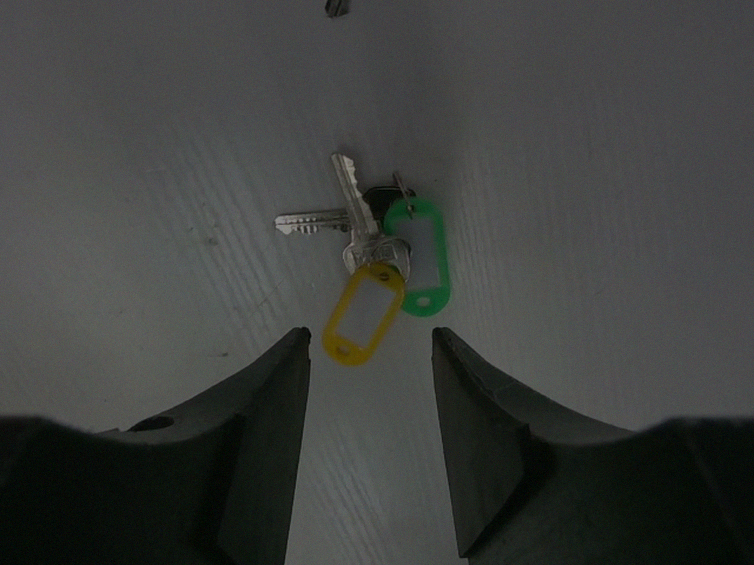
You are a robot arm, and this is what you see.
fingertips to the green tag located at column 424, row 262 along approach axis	3.7 cm
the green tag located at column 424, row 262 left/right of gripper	Right
